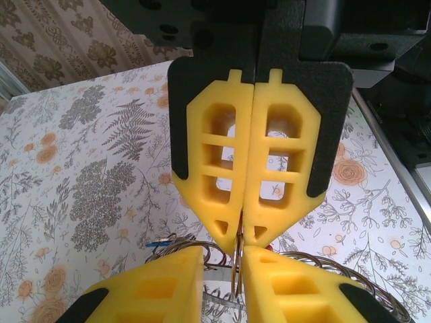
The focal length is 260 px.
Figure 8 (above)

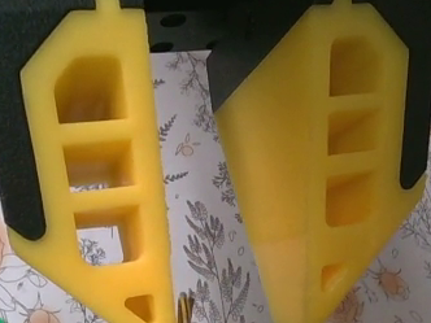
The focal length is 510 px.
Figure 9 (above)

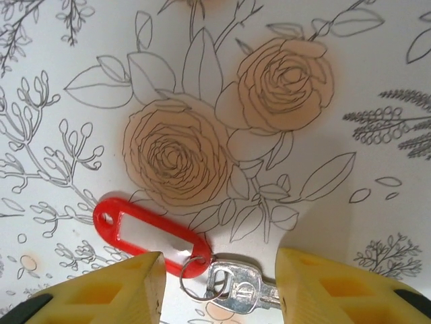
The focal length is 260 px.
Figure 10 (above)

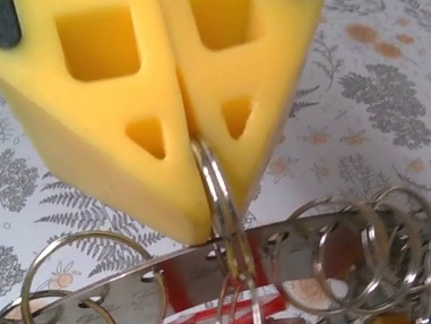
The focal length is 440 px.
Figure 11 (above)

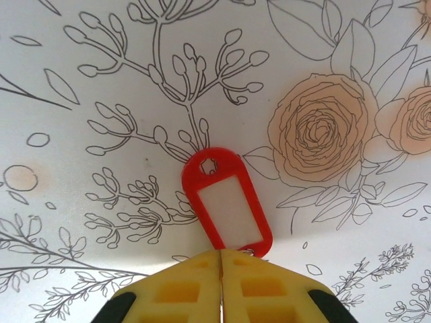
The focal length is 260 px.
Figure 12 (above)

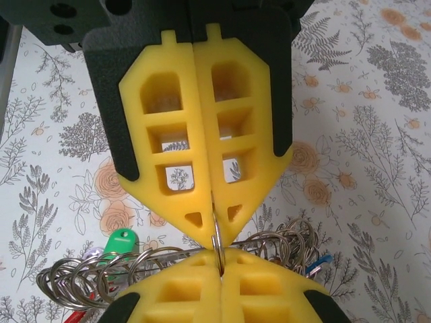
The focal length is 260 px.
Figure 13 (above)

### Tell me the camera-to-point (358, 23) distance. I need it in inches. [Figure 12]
3.1 in

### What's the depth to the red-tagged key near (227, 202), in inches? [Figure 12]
3.7 in

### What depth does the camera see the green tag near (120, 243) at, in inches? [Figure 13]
8.8 in

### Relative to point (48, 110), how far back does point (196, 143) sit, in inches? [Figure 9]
9.7 in

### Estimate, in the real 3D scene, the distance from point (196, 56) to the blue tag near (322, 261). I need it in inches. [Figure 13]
9.1 in

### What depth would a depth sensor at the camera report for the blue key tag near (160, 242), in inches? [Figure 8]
12.3 in

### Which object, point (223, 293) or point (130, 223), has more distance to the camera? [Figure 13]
point (130, 223)

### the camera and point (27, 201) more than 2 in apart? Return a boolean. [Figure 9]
true

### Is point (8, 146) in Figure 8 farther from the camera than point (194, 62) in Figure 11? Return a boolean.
true

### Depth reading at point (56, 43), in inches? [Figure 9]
3.0 in

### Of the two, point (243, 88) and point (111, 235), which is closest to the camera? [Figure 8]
point (243, 88)

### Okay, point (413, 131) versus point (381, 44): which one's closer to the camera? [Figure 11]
point (413, 131)

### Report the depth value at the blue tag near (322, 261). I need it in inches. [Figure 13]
9.4 in

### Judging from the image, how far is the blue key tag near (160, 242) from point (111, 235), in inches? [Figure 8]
3.2 in

